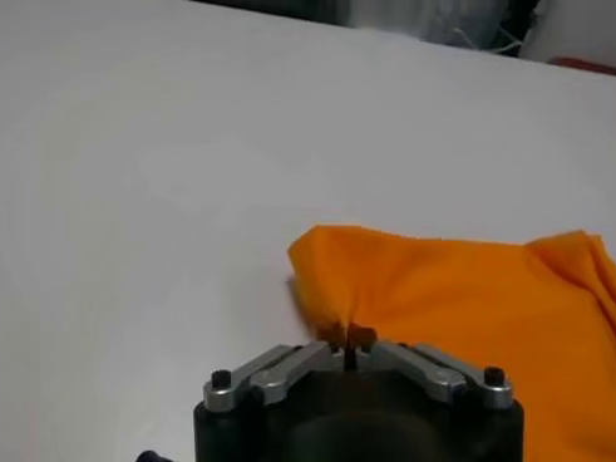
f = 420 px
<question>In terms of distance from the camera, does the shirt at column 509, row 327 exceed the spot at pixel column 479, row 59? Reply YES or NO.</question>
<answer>NO</answer>
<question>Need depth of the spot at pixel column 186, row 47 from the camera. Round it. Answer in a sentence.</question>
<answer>The camera is separated from the spot at pixel column 186, row 47 by 0.46 m.</answer>
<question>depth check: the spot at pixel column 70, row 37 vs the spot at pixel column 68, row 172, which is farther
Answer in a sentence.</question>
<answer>Of the spot at pixel column 70, row 37 and the spot at pixel column 68, row 172, the one with the larger depth is the spot at pixel column 70, row 37.</answer>
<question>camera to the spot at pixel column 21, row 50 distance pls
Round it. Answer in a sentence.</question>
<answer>Judging by eye, the spot at pixel column 21, row 50 is 0.39 m from the camera.</answer>
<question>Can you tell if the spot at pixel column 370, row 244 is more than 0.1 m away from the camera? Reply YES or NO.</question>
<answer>YES</answer>
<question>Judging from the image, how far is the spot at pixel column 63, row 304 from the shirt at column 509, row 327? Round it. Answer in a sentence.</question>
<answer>The spot at pixel column 63, row 304 and the shirt at column 509, row 327 are 0.28 m apart.</answer>
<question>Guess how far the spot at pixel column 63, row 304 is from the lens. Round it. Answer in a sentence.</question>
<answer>The depth of the spot at pixel column 63, row 304 is 0.24 m.</answer>
